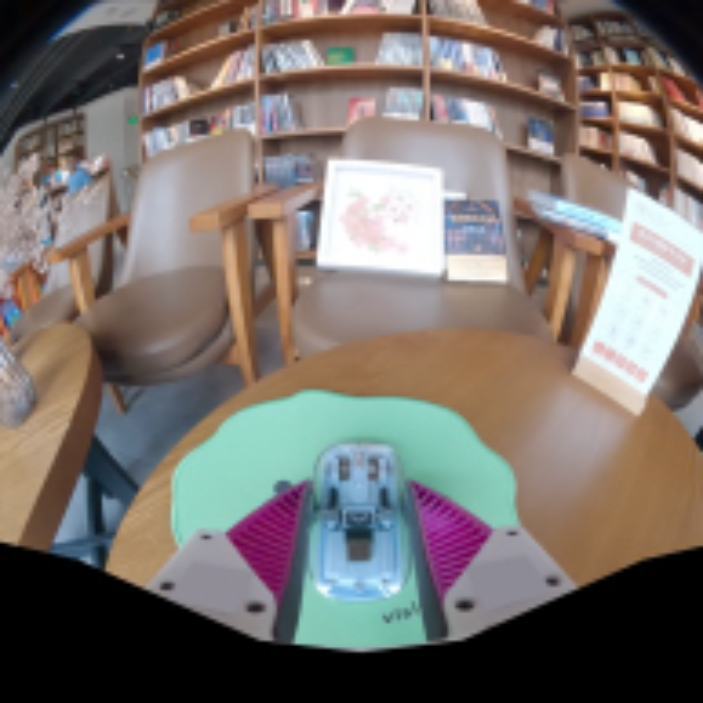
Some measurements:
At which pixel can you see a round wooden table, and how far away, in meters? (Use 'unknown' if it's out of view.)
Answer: <537, 413>, 0.255 m
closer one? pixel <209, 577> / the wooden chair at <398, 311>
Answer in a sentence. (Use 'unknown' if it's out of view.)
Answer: It's pixel <209, 577>.
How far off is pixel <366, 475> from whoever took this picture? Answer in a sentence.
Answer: It's about 0.191 m away.
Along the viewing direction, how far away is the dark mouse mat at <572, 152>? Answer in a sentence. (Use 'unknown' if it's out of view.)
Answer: unknown
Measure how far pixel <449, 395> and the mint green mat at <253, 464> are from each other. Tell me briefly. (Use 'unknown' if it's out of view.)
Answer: Best guess: 0.179 m.
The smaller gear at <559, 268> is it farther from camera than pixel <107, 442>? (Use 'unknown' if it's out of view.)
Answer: unknown
